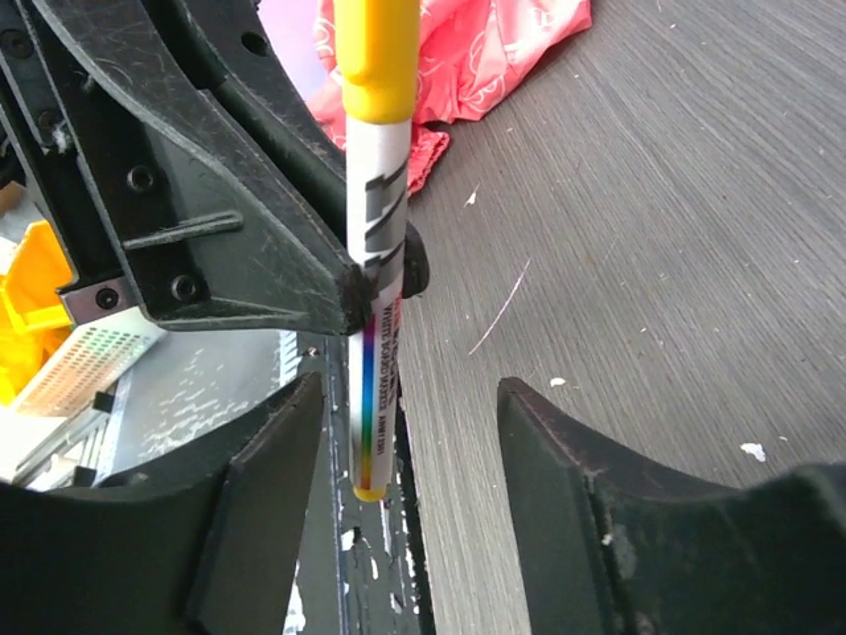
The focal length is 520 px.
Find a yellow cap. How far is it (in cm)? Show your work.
Position in the image: (377, 32)
Edges: (339, 62), (417, 62)
Size in pixels = 417 - 339 = 78 px
Physical size ≈ 1.1 cm
Distance = focal length · physical size / size in pixels = 520 · 1.1 / 78 = 7.3 cm
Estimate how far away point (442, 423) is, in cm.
35.5
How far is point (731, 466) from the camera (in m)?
0.236
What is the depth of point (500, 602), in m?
0.277
